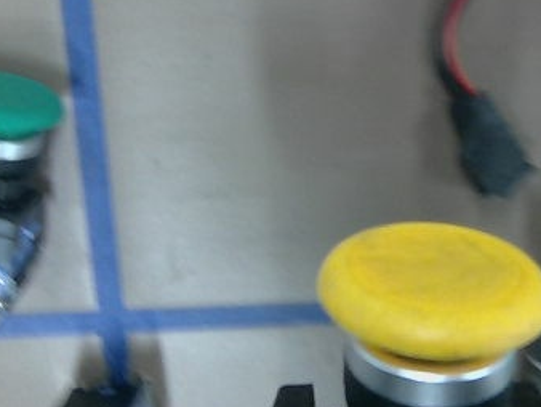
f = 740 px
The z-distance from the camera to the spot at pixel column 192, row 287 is 286 millimeters.
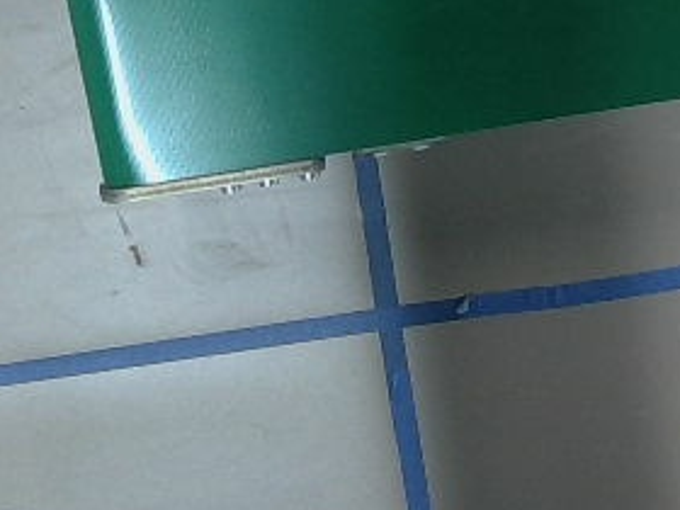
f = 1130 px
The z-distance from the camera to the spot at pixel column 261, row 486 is 510 millimeters.
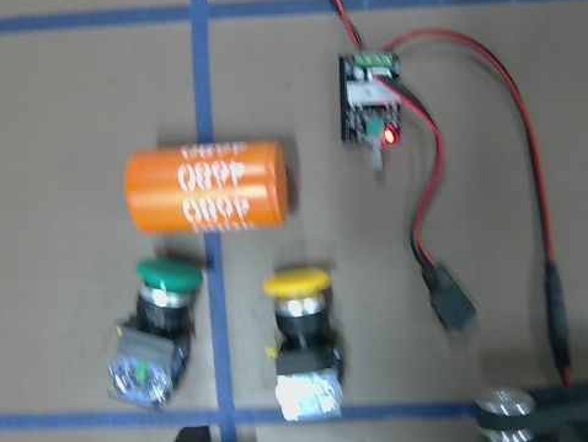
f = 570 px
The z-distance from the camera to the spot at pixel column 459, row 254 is 335 millimeters.
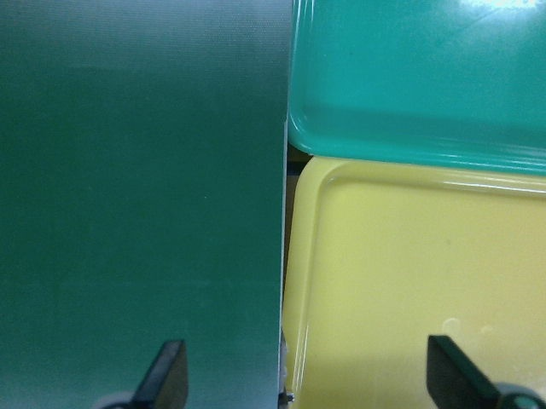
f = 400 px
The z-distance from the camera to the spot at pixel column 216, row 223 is 208 millimeters.
